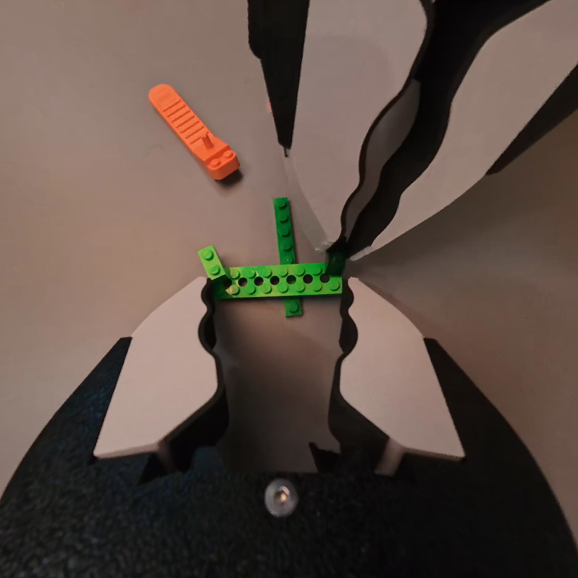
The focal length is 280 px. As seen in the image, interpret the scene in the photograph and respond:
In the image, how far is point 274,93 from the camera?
0.073 meters

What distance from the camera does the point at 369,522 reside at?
46mm

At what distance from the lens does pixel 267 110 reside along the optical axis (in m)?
0.172

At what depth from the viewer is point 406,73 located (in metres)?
0.070

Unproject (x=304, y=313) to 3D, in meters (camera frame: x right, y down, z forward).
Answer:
(0.007, 0.013, 0.143)

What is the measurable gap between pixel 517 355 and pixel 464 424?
0.341ft

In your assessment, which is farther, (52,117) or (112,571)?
(52,117)

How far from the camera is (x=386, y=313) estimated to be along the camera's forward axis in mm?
103

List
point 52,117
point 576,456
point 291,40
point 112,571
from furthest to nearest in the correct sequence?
point 52,117
point 576,456
point 291,40
point 112,571

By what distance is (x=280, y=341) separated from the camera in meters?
0.139

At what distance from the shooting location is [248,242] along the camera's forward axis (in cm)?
15.1

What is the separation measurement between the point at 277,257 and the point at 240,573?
0.125 m

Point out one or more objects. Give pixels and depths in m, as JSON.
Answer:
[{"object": "table", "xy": [50, 254], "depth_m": 0.145}]

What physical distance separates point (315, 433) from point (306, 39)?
0.454 ft

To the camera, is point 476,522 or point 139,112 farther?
point 139,112

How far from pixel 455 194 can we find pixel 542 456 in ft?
0.418

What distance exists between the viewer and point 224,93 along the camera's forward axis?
0.174 meters

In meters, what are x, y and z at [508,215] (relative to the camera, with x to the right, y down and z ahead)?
(0.118, -0.039, 0.161)
